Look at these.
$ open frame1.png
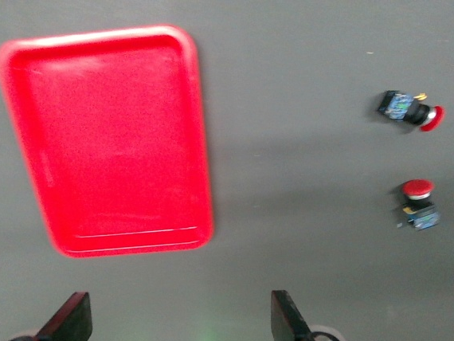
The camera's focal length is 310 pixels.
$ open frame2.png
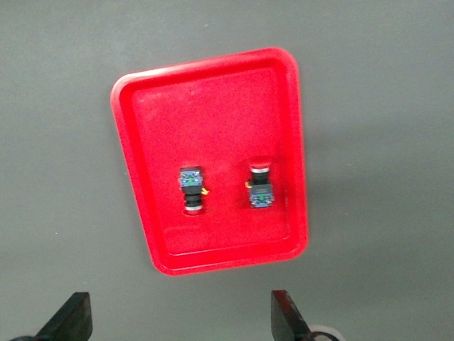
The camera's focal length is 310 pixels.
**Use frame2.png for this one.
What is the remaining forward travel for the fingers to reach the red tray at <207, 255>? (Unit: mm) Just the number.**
382

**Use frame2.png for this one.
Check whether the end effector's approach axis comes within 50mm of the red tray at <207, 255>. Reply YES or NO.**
NO

